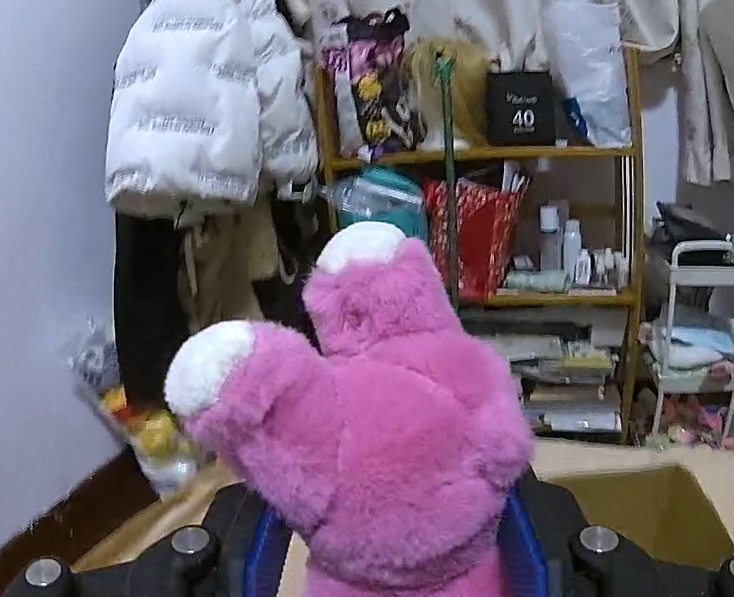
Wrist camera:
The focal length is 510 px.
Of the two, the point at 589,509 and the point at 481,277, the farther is the point at 481,277.
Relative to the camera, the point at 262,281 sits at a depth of 46.5 in.
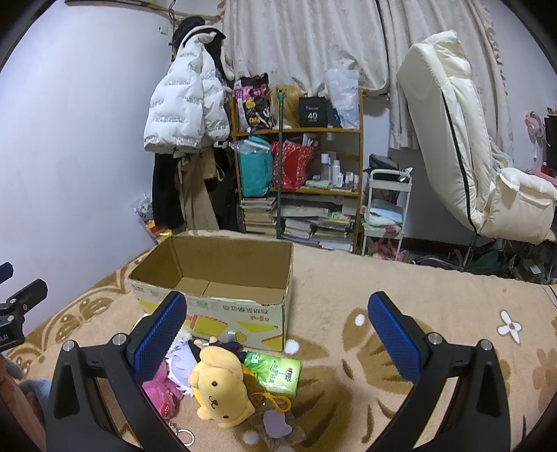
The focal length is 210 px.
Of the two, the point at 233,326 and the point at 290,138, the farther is the point at 290,138.
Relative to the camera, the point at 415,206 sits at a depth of 45.2 in.
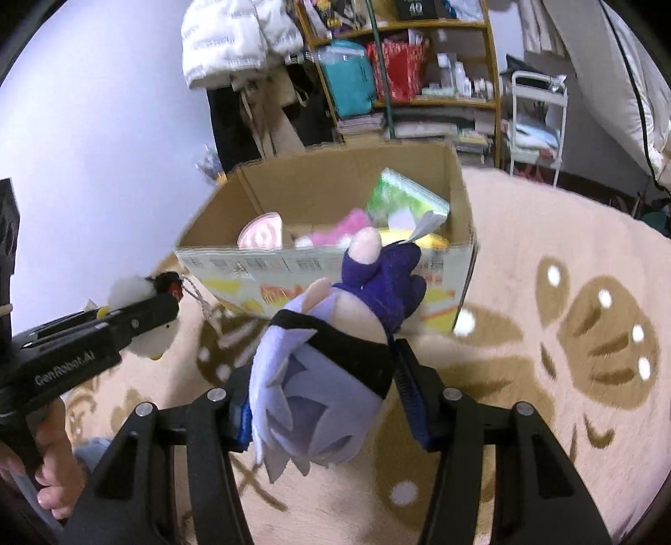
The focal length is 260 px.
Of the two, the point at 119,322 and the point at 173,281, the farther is the point at 173,281.
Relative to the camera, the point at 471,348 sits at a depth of 7.6 in.
